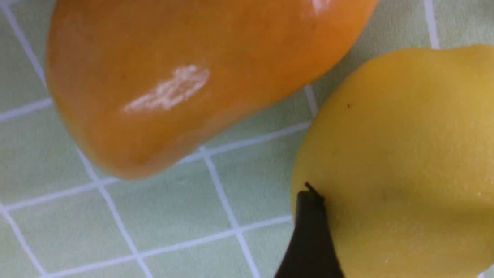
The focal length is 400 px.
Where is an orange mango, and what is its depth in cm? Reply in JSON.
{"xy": [196, 54], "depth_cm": 9.7}
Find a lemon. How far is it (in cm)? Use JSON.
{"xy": [420, 147], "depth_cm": 9.9}
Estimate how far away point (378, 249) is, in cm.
10.2
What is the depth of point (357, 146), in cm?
10.6
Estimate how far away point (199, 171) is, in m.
0.166
